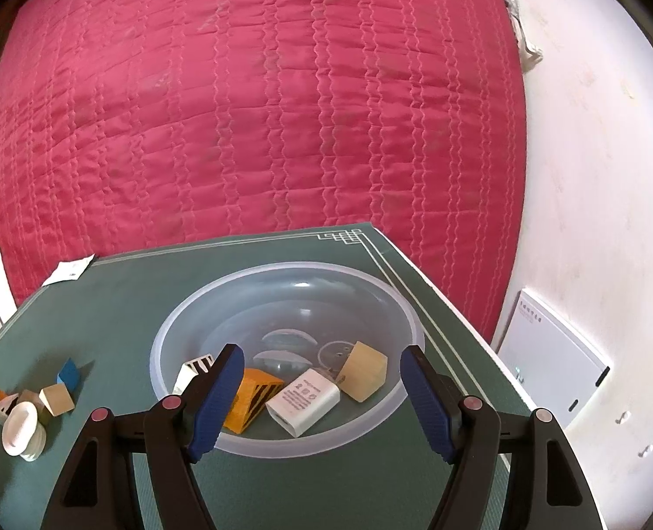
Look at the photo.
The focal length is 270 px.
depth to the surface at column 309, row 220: 21.3 in
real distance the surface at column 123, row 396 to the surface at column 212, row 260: 10.9 in
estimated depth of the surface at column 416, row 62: 16.9 in
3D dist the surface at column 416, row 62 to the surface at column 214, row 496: 27.8 in
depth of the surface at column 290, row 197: 20.5 in
